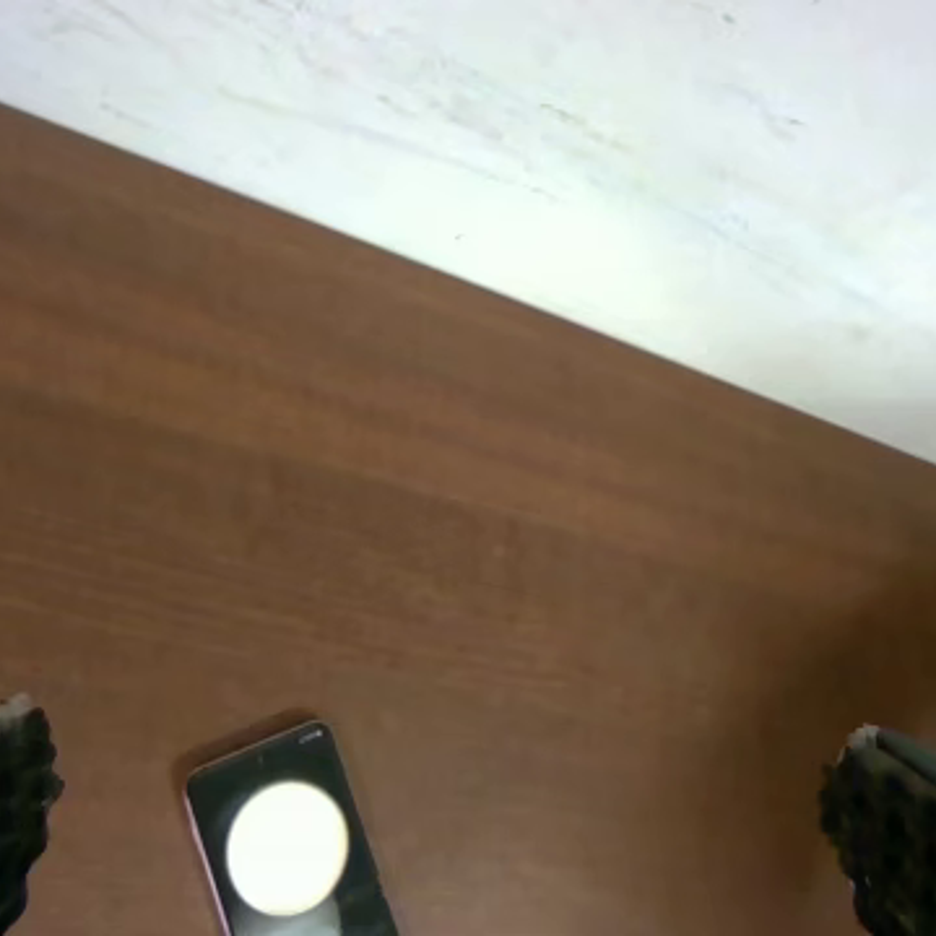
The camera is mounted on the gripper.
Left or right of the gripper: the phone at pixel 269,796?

left

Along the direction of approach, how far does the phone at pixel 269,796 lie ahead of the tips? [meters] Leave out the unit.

0.209

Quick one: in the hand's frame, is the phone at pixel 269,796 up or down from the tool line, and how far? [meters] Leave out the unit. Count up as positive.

-0.232

